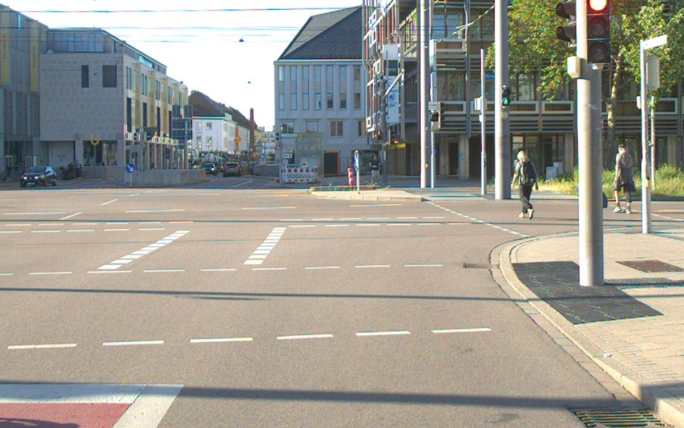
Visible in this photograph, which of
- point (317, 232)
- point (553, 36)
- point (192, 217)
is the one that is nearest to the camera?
point (317, 232)

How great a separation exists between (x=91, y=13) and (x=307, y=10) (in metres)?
8.01

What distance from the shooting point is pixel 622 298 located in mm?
10057

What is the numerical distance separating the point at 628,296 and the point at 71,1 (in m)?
27.6

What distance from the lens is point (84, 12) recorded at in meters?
36.0

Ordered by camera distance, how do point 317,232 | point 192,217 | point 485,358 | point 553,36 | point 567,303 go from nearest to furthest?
point 485,358 → point 567,303 → point 317,232 → point 192,217 → point 553,36

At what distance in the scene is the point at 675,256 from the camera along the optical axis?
1386 centimetres

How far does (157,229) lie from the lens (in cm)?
2008

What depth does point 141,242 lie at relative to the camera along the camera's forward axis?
17.4m

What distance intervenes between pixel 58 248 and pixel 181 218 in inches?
280

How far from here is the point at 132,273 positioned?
12.5 m

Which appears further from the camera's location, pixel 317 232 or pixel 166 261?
pixel 317 232

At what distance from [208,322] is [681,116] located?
207 ft

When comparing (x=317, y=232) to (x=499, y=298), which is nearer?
(x=499, y=298)

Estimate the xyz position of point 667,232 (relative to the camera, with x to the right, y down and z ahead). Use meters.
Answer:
(6.16, 0.34, 18.20)

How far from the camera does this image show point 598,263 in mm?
13149

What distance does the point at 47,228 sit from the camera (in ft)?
65.9

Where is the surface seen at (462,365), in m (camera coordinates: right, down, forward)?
(0.89, 1.05, 7.16)

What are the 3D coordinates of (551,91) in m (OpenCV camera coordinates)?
(14.60, -8.13, 66.87)

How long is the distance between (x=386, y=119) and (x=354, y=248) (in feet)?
168

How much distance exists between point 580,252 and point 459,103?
5231cm

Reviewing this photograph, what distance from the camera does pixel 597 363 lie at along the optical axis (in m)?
7.28

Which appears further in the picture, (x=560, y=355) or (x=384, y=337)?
(x=384, y=337)
